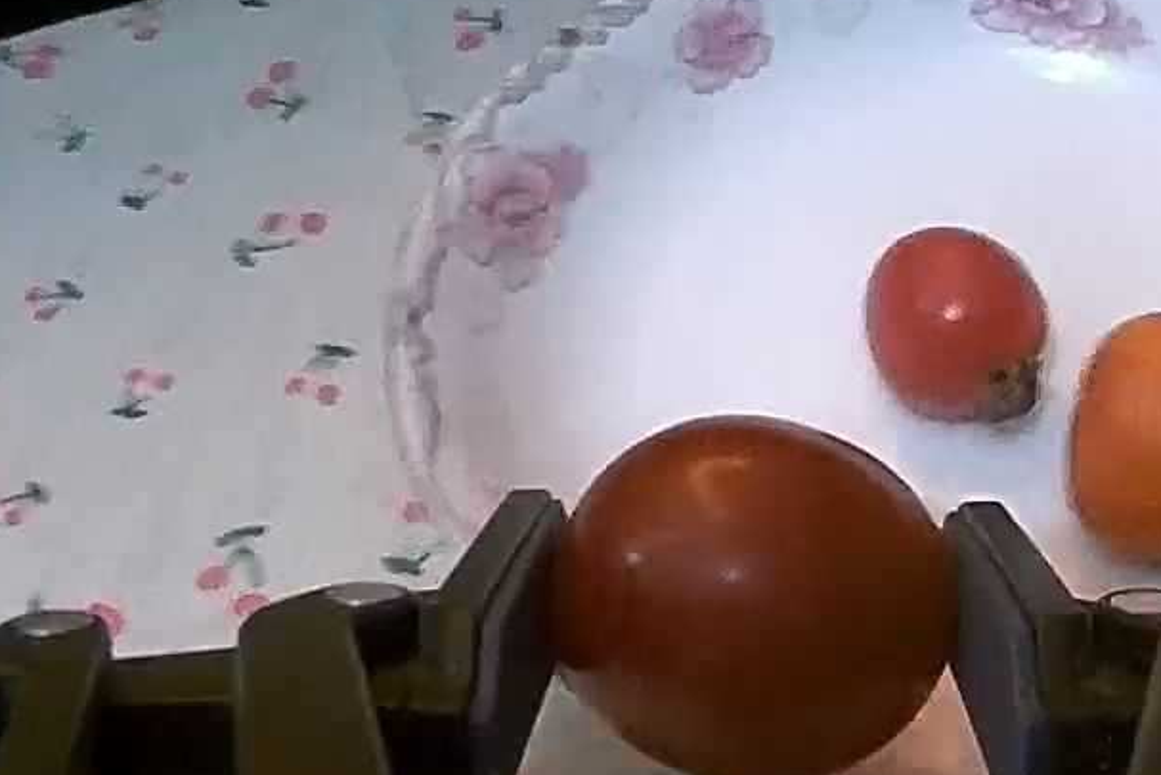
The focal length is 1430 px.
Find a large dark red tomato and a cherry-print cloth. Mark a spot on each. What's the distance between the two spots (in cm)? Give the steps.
Large dark red tomato: at (748, 584), depth: about 12.4 cm
Cherry-print cloth: at (37, 324), depth: about 24.4 cm
Offset across the image: about 13.5 cm
Depth offset = 24.4 - 12.4 = 12.0 cm
Total distance = sqrt(offset across the image^2 + depth offset^2) = sqrt(13.5^2 + 12.0^2) = 18.1 cm
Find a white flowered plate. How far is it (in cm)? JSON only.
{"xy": [653, 228], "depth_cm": 24.6}
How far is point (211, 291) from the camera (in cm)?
25.0
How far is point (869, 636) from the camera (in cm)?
12.7
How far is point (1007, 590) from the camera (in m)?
0.118
